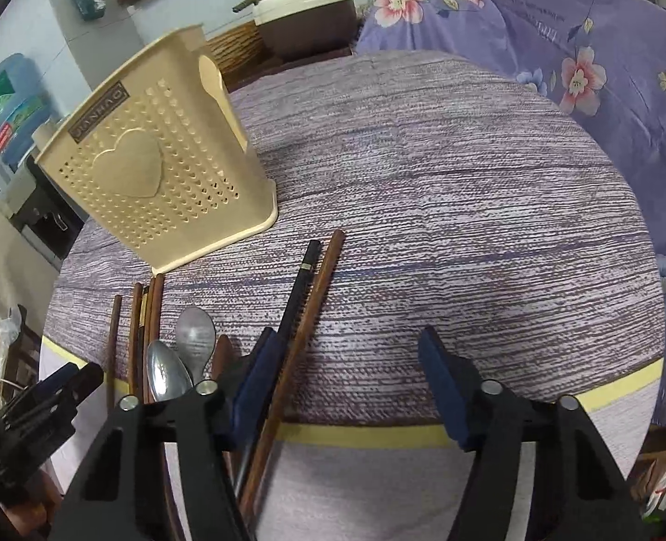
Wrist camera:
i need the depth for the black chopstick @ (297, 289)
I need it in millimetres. 166
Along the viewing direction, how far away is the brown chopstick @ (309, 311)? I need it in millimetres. 152
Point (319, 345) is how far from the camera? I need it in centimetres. 15
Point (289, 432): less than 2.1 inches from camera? No
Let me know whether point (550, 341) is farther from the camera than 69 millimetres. Yes
